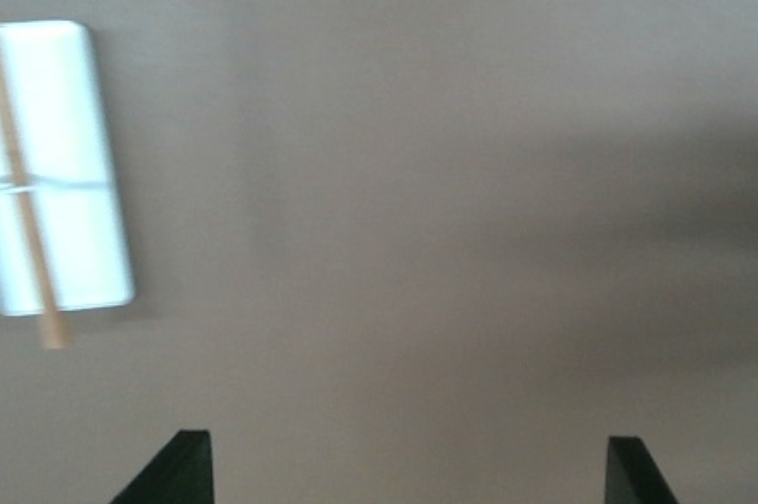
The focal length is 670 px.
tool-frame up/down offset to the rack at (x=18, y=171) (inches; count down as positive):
-2.8
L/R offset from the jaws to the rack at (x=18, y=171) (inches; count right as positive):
-11.5
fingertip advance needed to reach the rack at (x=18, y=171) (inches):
11.9
